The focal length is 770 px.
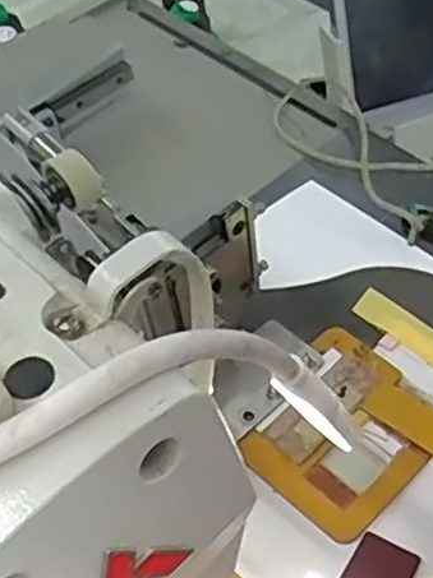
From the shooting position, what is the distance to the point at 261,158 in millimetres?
663

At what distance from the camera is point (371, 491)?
1.449 feet

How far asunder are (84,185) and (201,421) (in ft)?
0.343

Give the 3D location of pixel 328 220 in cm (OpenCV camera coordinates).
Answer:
(8.8, -5.3, 60.7)

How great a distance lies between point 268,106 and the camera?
0.700m

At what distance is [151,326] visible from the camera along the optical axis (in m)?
0.449

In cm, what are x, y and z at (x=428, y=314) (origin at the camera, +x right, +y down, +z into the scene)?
(14.6, 1.8, 52.3)

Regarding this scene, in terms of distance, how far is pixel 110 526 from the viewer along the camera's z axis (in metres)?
0.206

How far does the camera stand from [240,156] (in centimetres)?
67.5

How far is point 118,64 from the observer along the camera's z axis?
65.3cm

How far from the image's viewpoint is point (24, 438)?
0.592 ft

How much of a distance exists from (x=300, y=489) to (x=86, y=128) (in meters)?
0.351

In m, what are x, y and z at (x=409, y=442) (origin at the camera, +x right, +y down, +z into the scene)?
(0.117, 0.092, 0.452)

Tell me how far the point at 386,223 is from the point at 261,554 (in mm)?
273

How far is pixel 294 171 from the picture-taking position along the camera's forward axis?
2.081 ft
